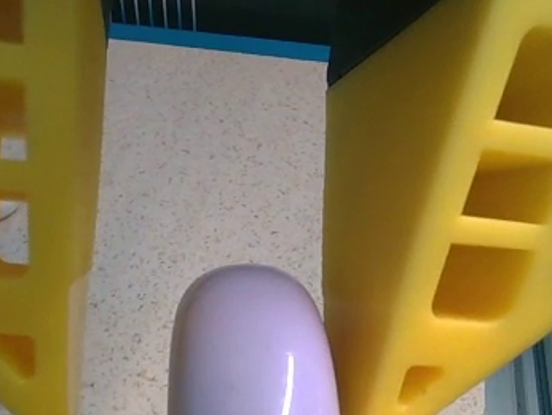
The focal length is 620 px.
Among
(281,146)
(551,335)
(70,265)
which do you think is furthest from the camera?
(281,146)

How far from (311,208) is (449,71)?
425 mm

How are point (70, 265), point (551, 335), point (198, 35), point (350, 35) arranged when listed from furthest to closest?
point (198, 35), point (551, 335), point (350, 35), point (70, 265)

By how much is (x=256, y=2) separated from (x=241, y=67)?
0.103 metres

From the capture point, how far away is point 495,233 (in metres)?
0.070

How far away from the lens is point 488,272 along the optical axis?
7.7cm

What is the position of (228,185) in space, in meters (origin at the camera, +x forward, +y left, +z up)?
(0.513, 0.039, 0.017)

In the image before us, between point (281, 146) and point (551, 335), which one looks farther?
point (281, 146)

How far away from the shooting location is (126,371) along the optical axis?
36.6cm

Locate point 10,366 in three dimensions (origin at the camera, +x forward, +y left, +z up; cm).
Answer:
(6.6, 2.9, -1.8)

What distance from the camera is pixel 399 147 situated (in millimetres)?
78

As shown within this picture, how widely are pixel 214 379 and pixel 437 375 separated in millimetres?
29

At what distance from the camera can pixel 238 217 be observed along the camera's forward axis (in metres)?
0.482

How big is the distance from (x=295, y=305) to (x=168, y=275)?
0.367 meters

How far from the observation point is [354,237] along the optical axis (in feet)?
0.289

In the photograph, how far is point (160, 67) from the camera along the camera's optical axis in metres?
0.674

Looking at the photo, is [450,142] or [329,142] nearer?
[450,142]

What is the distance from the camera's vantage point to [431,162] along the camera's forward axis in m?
0.068

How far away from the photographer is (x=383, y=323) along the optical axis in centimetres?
7.4

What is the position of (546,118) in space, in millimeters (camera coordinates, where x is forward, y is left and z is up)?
(72, -30, 10)

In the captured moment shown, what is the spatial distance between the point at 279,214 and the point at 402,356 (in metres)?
0.411

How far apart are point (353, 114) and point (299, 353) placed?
43mm

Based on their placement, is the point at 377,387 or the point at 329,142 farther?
the point at 329,142
